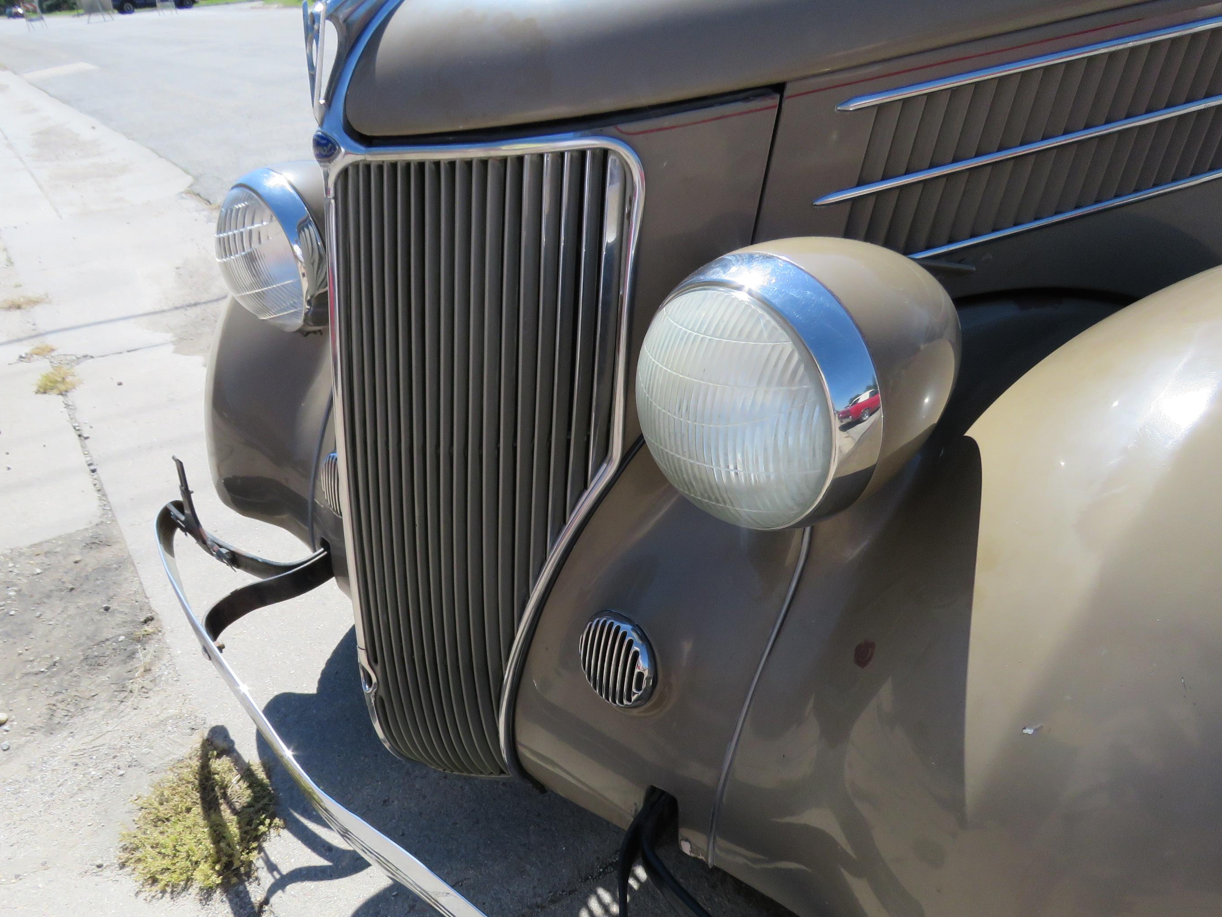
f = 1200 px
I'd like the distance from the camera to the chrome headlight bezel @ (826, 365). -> Roughly 98 centimetres
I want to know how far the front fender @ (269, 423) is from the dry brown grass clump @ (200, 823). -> Roughly 64 centimetres
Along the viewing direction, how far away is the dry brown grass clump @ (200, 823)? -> Roughly 189 centimetres
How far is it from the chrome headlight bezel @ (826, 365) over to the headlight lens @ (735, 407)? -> Roughly 8 centimetres
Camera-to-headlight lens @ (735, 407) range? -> Roughly 102 centimetres
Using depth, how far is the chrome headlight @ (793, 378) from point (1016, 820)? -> Roughly 41 centimetres
